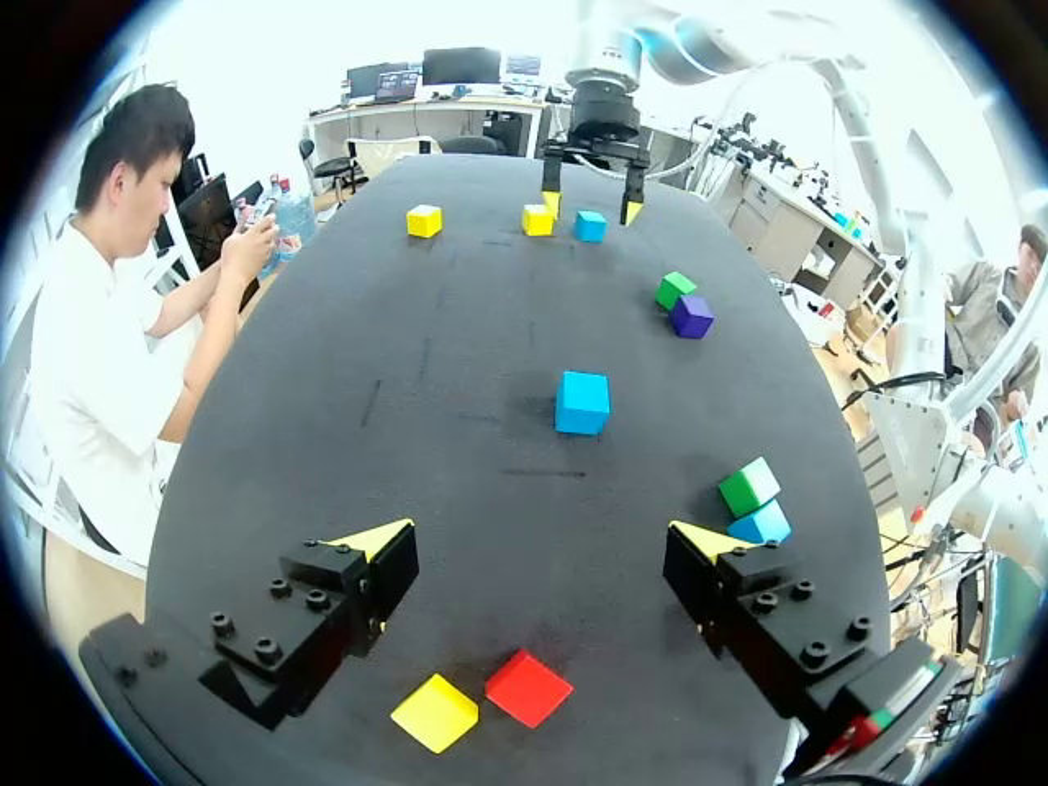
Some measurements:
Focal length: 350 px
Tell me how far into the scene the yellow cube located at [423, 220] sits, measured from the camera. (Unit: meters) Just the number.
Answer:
0.343
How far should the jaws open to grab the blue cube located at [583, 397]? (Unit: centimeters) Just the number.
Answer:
3.5
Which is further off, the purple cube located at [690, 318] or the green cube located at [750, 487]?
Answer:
purple cube
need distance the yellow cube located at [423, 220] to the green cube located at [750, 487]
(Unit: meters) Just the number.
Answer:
0.412
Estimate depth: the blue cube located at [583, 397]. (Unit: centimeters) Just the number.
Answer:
22.2
